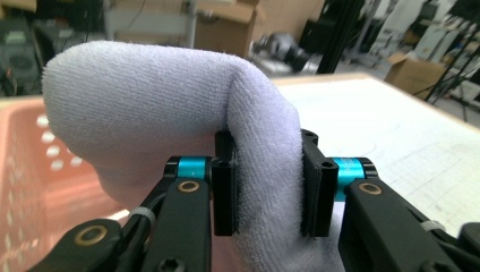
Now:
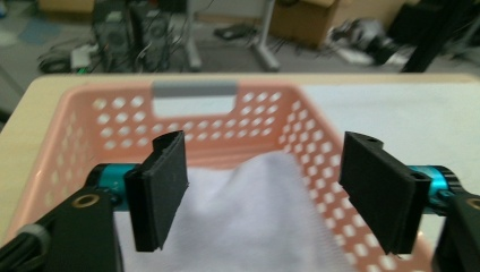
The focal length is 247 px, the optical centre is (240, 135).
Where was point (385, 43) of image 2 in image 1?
[299, 53]
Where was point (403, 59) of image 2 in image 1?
[315, 66]
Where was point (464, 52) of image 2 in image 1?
[358, 58]
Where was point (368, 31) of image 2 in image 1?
[283, 43]
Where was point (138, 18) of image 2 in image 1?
[48, 39]
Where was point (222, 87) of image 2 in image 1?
hidden
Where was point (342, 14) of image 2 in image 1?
[259, 29]
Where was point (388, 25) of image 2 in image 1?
[299, 38]
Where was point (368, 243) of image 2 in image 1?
hidden
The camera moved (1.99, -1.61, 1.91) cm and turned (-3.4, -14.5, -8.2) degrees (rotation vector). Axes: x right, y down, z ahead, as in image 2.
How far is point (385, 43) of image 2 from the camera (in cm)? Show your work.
In image 1: (299, 53)
Lens distortion: small
Without the rotation = (299, 53) rotated by (3.4, 14.5, 8.2) degrees = (387, 42)
Parallax in x = 387 − 385 = 2 px, too small to triangulate
Depth ≈ 227.1 cm
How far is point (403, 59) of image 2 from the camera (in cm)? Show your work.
In image 1: (315, 66)
Lens distortion: small
Without the rotation = (315, 66) rotated by (3.4, 14.5, 8.2) degrees = (405, 58)
Parallax in x = 405 − 403 = 2 px, too small to triangulate
Depth ≈ 245.4 cm
